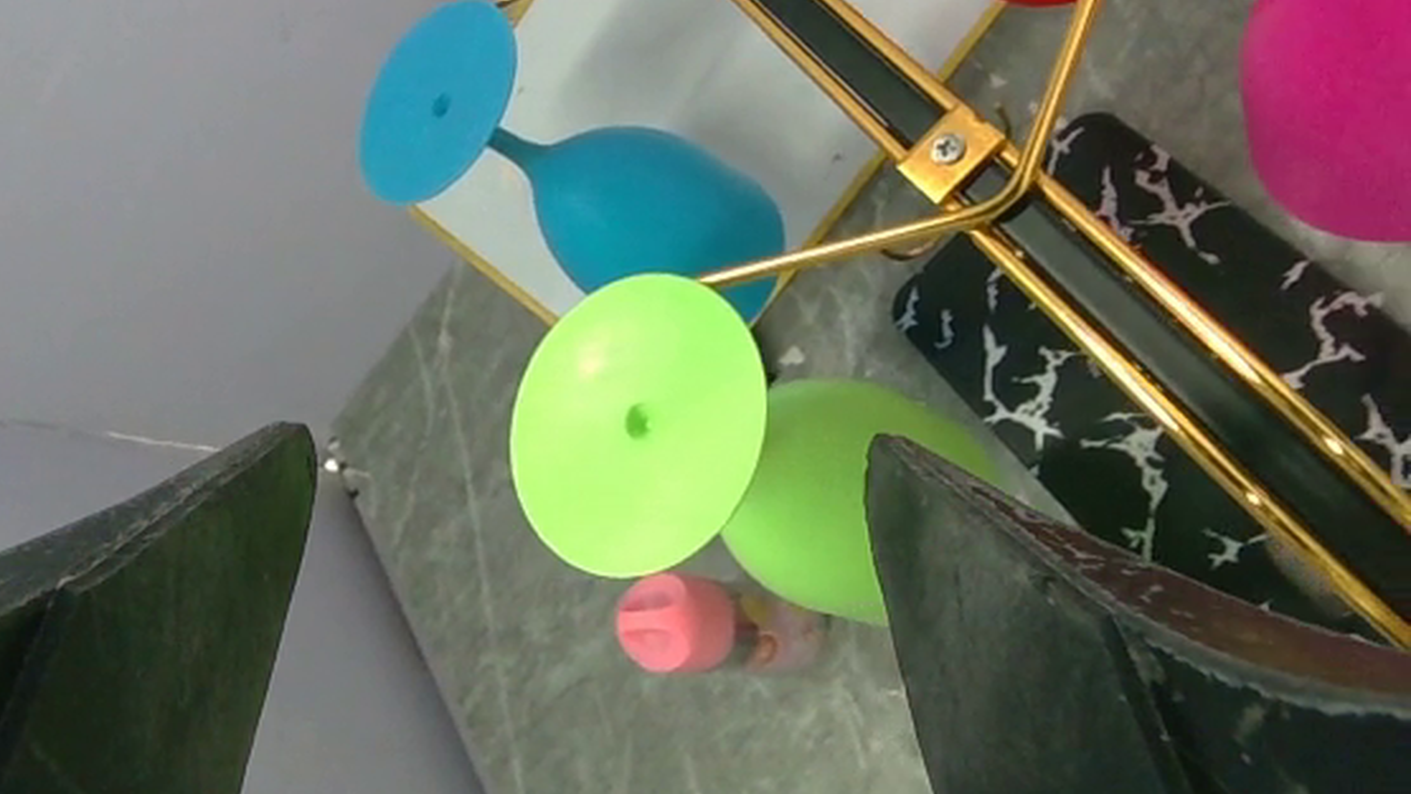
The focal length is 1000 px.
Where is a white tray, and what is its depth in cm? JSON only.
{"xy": [635, 41], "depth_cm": 54.1}
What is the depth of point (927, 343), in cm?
48.6
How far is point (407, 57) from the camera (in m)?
0.352
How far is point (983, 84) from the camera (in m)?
0.522
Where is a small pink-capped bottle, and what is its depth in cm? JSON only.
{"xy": [681, 625], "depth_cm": 41.1}
